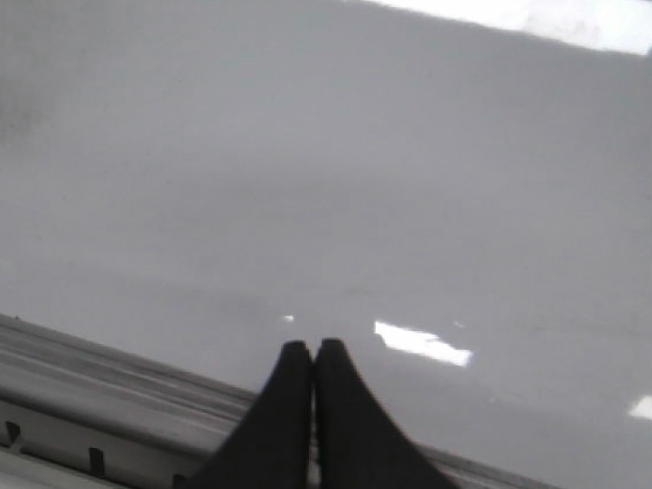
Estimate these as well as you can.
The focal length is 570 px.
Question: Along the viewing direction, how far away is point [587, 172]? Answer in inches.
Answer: Approx. 6.5 inches

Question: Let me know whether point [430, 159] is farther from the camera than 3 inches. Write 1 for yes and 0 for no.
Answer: 1

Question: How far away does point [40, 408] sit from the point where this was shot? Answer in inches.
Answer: Approx. 6.4 inches

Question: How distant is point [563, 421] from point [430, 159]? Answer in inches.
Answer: Approx. 3.2 inches

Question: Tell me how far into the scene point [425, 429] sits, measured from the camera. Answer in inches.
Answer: Approx. 6.5 inches

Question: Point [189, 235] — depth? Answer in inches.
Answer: Approx. 6.6 inches

